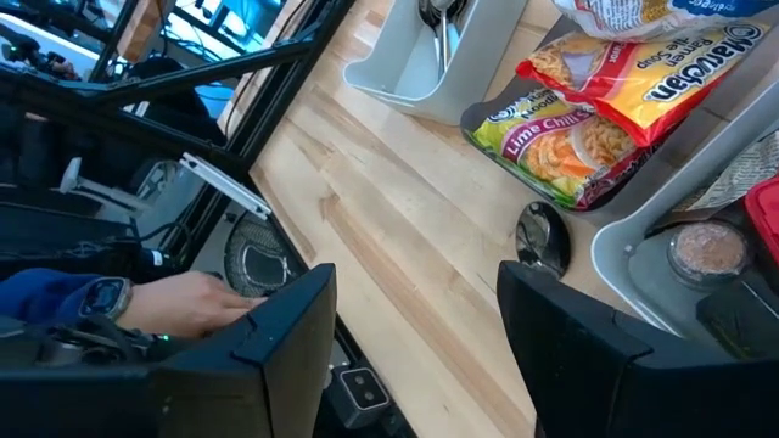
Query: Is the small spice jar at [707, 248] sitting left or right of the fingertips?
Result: Right, no doubt.
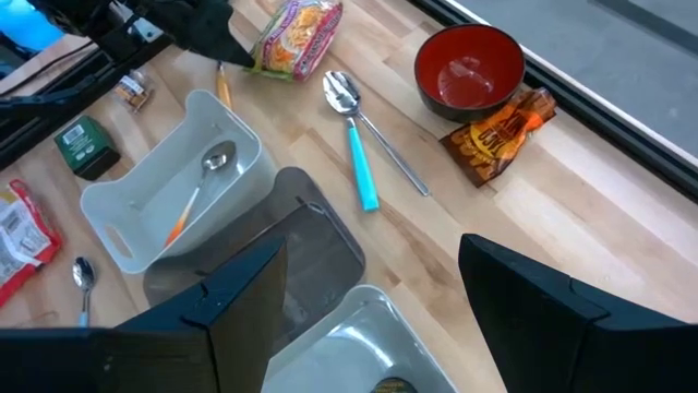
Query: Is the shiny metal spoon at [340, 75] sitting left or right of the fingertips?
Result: Left, no doubt.
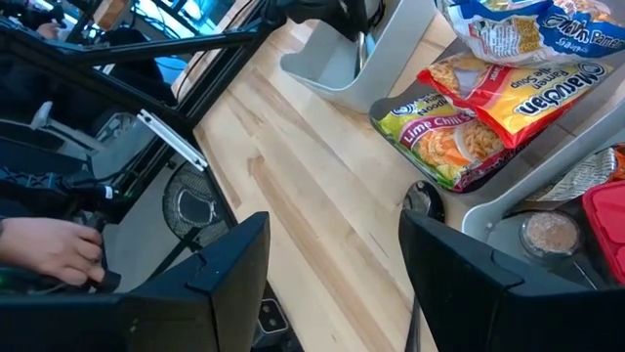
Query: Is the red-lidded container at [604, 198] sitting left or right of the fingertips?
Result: Right, no doubt.
